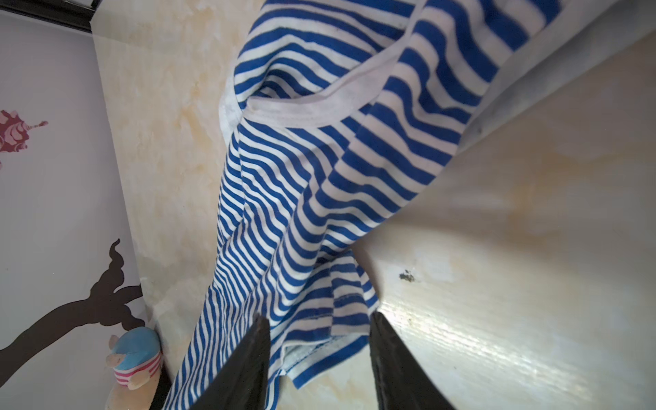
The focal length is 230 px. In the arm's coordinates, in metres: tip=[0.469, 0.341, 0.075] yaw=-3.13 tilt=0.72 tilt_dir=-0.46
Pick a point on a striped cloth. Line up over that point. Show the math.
Striped cloth: at (381, 56)
Spot straight below the gripper: (363, 291)
Gap right in the image: about 0.004 m
Gap up in the image: about 0.109 m
Image right, in the arm's axes = (cos(yaw), sin(yaw)) = (cos(-3.13), sin(-3.13)) = (-1.000, -0.012)
Image up, in the arm's axes = (-sin(yaw), cos(yaw)) = (0.012, -1.000)
Move = gap right * image right + gap up * image up = 0.004 * (-1.000, -0.012) + 0.109 * (0.012, -1.000) = (-0.003, -0.109) m
New position = tip + move = (0.469, 0.341) + (-0.003, -0.109) = (0.466, 0.232) m
Distance to move = sqrt((-0.003)^2 + (-0.109)^2) = 0.109 m
Lined up before moving (within 0.02 m)? 0.109 >= 0.02, so no
